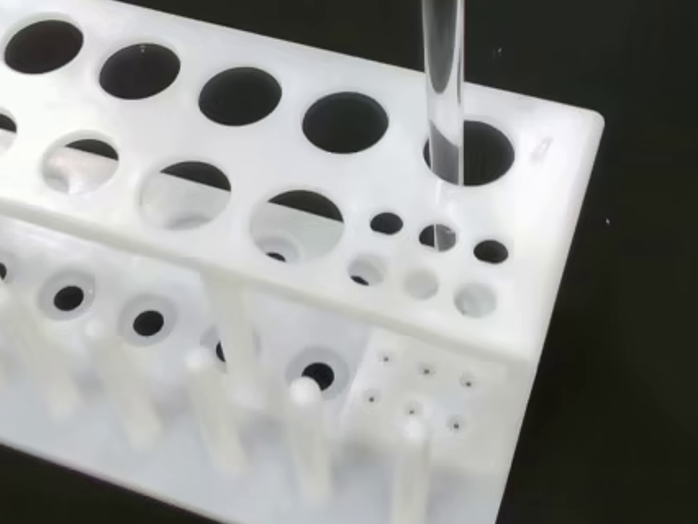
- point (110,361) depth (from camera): 24.6 centimetres
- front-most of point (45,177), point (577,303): point (45,177)
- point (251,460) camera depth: 28.7 centimetres
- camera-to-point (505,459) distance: 26.2 centimetres
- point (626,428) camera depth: 29.5 centimetres
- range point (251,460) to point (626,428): 10.8 centimetres
